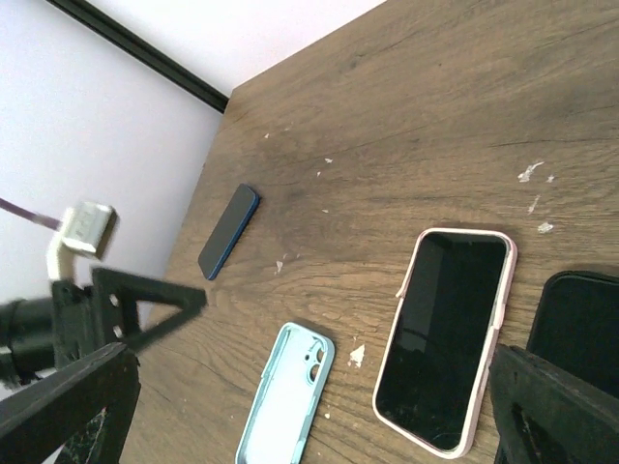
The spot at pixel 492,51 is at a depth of 13.3 inches.
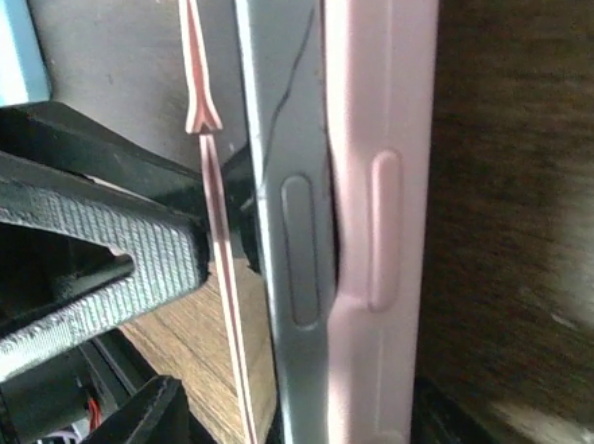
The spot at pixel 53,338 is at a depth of 4.7 inches.
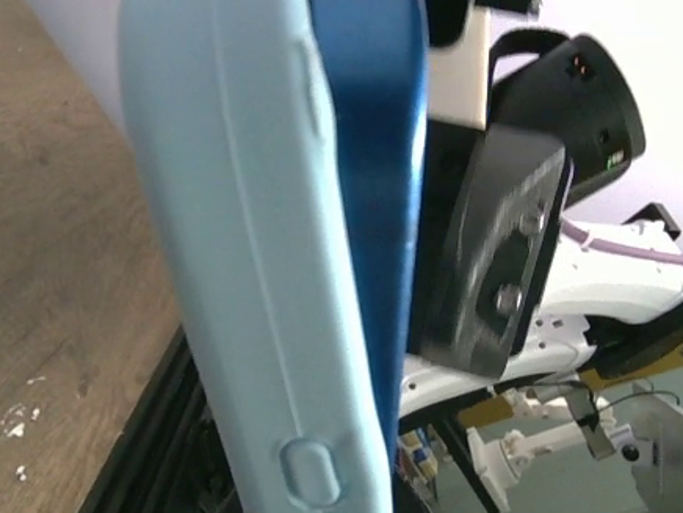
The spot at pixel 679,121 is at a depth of 27.9 inches.
